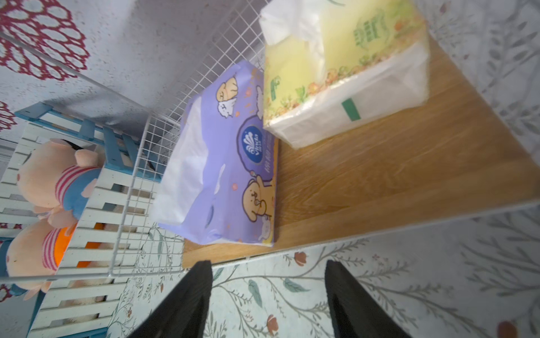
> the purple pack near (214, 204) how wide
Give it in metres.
0.09 m
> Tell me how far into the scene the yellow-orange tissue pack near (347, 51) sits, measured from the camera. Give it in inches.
4 in
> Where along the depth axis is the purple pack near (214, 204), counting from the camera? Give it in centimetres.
13 cm
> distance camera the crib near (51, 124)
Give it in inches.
13 in
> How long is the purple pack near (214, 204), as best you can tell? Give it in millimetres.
133 mm
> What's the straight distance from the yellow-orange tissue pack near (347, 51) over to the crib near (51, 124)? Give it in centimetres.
48 cm
